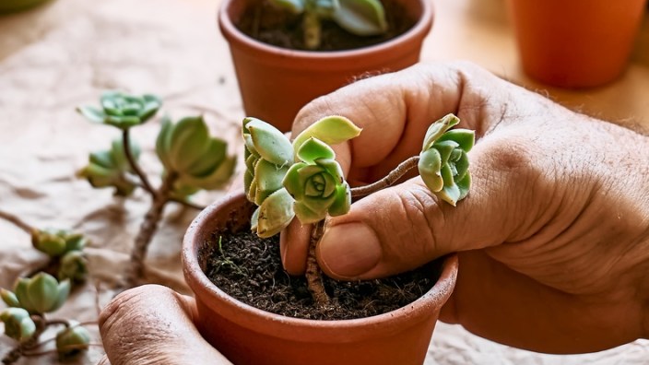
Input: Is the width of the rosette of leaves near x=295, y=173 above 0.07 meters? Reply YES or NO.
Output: NO
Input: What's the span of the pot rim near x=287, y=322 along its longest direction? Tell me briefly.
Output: Tip to tip, the pot rim near x=287, y=322 measures about 0.084 meters.
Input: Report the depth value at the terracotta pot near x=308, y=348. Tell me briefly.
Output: From the lens, the terracotta pot near x=308, y=348 is about 0.470 meters away.
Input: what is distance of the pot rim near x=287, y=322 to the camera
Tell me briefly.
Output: The pot rim near x=287, y=322 is at a depth of 0.461 meters.
